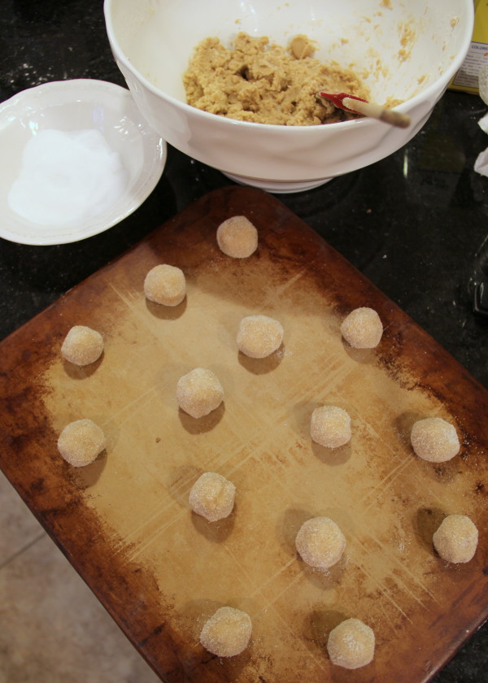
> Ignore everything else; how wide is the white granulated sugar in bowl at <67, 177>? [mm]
96 mm
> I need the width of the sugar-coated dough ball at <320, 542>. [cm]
3.3 cm
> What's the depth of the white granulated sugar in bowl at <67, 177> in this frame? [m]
0.732 m
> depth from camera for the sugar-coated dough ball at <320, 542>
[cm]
62.2 cm
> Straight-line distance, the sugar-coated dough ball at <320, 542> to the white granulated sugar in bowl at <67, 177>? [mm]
351 mm
